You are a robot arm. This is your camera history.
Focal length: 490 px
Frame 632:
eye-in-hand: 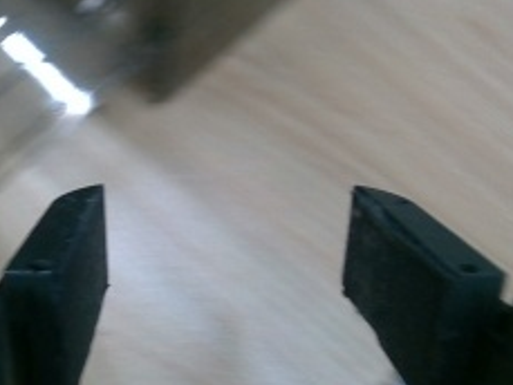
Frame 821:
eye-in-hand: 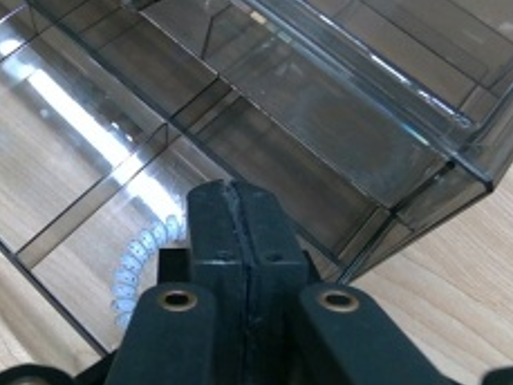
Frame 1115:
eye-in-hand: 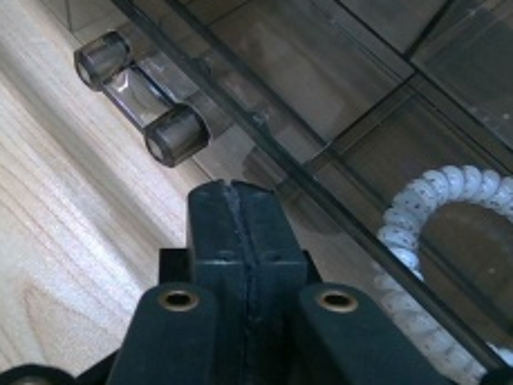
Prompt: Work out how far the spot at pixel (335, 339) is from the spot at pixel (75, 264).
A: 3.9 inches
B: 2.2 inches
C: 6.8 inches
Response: A

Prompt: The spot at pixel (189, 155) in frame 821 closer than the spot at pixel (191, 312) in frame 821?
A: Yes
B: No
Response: B

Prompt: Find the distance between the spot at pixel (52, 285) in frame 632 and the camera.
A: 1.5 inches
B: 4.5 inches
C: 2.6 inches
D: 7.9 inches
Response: C

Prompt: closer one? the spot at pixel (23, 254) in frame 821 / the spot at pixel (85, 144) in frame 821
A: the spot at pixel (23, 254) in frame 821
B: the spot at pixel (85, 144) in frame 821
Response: A

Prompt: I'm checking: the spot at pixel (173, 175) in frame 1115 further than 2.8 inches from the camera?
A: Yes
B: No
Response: A

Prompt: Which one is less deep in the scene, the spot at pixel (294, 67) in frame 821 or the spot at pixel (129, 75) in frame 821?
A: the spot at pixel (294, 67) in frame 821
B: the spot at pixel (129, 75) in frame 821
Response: A

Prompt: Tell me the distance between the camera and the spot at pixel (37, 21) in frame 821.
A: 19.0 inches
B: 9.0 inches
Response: B

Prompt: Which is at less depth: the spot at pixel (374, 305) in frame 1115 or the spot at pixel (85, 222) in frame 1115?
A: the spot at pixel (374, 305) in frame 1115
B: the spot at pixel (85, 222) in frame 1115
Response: A

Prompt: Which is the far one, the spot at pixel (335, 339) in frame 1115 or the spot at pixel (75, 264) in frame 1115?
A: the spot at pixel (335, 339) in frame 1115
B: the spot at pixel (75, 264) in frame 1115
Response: B

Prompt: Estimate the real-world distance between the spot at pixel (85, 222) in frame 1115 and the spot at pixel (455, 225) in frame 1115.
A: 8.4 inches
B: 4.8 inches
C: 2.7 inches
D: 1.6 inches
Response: B

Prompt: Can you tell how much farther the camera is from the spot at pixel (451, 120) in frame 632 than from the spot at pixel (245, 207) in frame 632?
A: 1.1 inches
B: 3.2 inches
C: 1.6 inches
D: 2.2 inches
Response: C

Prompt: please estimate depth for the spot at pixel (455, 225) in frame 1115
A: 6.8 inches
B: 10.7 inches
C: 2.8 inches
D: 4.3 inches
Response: A

